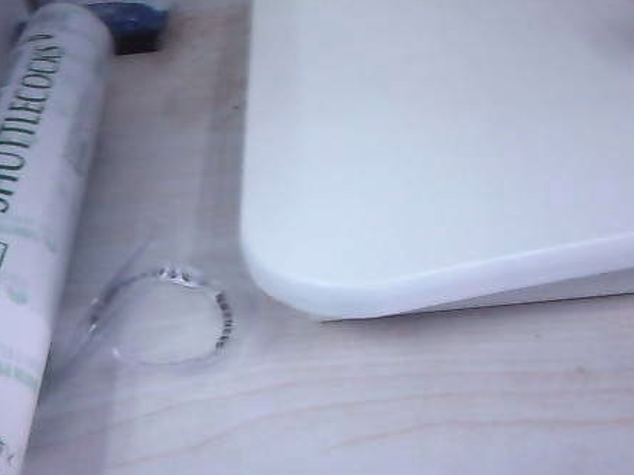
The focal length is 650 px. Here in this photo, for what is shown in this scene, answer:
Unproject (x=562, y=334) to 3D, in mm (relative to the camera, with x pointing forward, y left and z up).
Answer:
(276, -101, -40)

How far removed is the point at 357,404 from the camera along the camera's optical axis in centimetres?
25.7

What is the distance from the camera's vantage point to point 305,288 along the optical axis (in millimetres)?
235

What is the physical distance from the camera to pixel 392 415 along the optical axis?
252 mm

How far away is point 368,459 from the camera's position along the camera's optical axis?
238 millimetres

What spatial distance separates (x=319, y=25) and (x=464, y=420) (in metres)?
0.269

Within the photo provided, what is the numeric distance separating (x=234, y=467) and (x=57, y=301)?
4.17 inches

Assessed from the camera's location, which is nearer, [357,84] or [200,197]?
[357,84]

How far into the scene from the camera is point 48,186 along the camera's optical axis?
0.305 metres

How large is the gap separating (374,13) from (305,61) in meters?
0.076

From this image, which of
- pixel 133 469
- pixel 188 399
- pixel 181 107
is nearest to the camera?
pixel 133 469

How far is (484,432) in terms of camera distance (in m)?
0.243

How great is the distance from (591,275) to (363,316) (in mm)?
99

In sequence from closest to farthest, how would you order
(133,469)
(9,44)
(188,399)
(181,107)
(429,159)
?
(133,469), (188,399), (429,159), (181,107), (9,44)

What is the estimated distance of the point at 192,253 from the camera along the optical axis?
1.109ft

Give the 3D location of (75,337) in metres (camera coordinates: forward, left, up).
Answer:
(0.298, 0.112, -0.046)

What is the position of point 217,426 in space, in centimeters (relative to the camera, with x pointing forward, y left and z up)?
(25.3, 3.9, -7.4)

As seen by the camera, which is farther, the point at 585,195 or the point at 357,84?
the point at 357,84

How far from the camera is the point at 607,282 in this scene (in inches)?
10.82

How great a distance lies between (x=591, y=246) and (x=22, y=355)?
0.207 m

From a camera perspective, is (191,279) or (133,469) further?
(191,279)

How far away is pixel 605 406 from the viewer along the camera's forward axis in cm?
24.8

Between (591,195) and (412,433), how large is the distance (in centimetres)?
11.4
